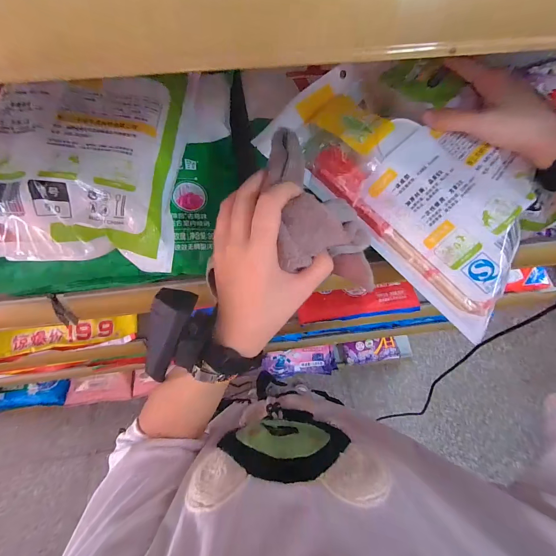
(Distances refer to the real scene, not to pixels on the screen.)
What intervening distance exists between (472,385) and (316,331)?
1.094 meters

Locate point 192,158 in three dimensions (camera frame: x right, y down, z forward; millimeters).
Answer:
(-97, -137, 332)

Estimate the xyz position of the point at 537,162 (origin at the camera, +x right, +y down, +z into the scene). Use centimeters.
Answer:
(22.7, -10.2, 25.4)

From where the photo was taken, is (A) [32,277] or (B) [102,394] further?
(B) [102,394]

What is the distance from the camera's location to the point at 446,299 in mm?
274

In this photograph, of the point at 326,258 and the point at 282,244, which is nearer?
the point at 282,244

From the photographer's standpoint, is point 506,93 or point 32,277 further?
point 32,277

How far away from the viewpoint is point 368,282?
0.264m

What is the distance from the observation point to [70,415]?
4.129 feet

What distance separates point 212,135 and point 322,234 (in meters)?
0.220

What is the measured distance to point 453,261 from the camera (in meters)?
0.264

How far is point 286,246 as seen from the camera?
20.7cm

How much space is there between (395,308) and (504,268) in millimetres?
349

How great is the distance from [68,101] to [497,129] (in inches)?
15.41

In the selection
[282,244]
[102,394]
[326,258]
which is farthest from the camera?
[102,394]

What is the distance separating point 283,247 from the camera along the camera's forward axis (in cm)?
20.7

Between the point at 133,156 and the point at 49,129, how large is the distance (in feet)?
0.238

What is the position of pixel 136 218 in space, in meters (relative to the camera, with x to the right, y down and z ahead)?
(-0.121, -0.051, 0.249)

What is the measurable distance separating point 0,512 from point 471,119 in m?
1.889

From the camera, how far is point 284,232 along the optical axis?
0.204 m

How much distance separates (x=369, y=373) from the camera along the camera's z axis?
1435mm

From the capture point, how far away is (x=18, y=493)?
118.3cm

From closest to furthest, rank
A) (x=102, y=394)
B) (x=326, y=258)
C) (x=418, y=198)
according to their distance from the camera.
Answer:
(x=326, y=258)
(x=418, y=198)
(x=102, y=394)
